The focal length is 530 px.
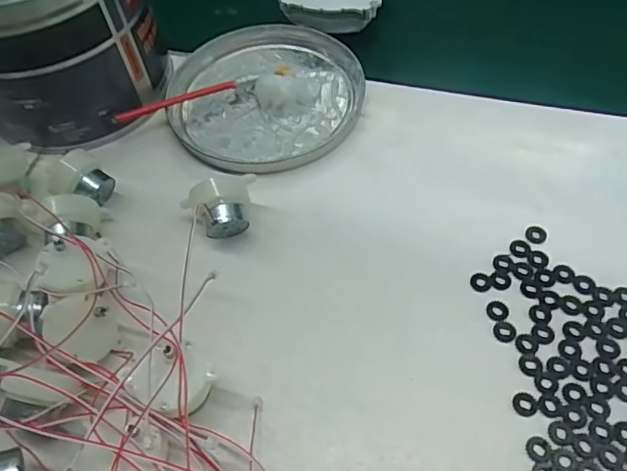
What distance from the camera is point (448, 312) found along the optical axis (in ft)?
0.876

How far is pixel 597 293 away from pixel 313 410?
15.2 centimetres

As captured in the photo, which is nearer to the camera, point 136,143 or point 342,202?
point 342,202

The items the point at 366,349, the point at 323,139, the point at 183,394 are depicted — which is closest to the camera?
the point at 183,394

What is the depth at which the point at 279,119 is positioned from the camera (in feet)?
1.161

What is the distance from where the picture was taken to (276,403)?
24.6cm

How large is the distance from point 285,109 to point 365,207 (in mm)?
98

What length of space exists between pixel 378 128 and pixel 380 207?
6.1cm

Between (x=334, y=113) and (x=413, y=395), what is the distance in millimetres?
190

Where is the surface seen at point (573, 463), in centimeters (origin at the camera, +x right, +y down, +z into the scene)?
(10.9, 9.6, 22.3)

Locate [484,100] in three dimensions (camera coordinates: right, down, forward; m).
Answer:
(0.111, -0.087, 0.343)

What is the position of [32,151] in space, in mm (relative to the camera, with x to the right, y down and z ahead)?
(-179, -53, 337)

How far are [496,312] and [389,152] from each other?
118 mm

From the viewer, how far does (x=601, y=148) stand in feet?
1.024

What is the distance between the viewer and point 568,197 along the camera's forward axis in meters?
0.300

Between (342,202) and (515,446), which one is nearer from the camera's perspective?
(515,446)

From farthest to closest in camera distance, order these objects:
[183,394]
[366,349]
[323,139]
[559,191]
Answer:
1. [323,139]
2. [559,191]
3. [366,349]
4. [183,394]

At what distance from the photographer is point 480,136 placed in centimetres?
32.8

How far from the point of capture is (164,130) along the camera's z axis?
1.153ft

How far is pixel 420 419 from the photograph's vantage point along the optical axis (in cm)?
23.8

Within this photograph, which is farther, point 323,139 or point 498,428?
point 323,139

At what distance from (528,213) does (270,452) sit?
0.187m

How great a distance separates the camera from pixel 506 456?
0.744 feet
